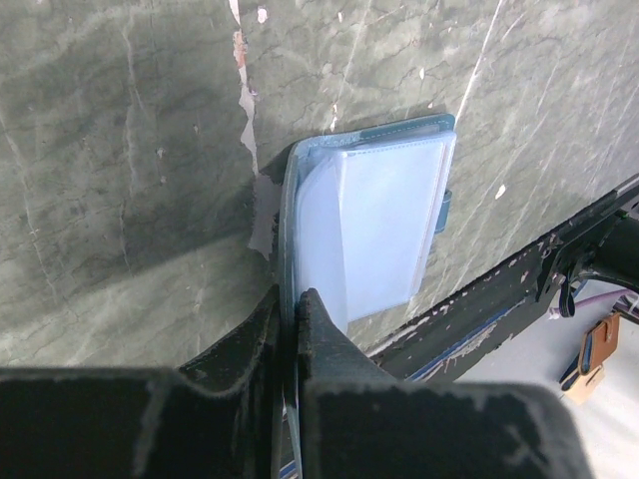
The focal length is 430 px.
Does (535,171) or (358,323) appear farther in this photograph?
(535,171)

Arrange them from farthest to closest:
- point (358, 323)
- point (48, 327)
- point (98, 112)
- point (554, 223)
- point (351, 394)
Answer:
point (554, 223)
point (358, 323)
point (48, 327)
point (98, 112)
point (351, 394)

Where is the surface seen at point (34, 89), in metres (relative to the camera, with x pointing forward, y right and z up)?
(0.105, -0.071, 0.037)

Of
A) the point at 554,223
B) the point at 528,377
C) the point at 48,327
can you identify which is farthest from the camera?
the point at 528,377

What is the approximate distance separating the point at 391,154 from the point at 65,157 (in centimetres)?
12.1

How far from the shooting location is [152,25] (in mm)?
114

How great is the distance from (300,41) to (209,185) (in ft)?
0.187

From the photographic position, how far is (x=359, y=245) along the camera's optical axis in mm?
204

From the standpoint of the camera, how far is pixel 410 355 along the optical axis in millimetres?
313

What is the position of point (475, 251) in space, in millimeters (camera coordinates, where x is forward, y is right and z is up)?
(300, 108, -9)

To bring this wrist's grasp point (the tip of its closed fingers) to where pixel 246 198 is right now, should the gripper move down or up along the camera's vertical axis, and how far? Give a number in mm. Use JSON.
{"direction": "up", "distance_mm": 34}

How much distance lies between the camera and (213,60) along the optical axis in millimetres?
129

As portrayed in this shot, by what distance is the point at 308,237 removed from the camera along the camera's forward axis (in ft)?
0.582

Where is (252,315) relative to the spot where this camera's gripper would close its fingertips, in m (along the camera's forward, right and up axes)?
(-0.037, -0.009, -0.001)

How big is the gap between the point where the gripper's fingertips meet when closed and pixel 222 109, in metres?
0.065

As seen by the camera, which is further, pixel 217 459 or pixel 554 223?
pixel 554 223

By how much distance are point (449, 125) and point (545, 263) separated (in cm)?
24.2

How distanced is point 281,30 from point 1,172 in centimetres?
9.0

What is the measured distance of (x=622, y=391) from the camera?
900 mm

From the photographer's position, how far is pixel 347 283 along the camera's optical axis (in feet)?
0.709

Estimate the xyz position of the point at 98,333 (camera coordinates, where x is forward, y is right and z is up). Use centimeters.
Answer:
(14.9, -7.8, -3.3)

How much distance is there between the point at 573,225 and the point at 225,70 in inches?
14.48

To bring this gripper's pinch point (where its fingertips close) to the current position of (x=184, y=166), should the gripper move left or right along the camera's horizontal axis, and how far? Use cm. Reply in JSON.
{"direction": "left", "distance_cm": 3.6}

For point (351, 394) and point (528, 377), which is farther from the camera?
point (528, 377)

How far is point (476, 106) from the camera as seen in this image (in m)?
0.219

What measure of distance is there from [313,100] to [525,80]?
143mm

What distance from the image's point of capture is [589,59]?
0.268 metres
